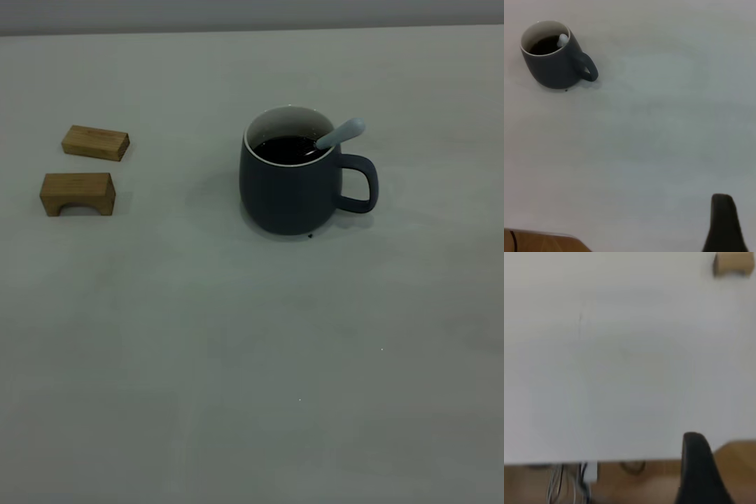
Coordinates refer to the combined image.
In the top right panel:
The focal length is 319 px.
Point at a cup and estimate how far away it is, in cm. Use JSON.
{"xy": [554, 68], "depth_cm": 52.3}
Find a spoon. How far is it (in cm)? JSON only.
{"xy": [563, 39], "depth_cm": 52.3}
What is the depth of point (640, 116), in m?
0.548
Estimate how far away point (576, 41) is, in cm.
54.2
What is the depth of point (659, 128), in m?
0.537
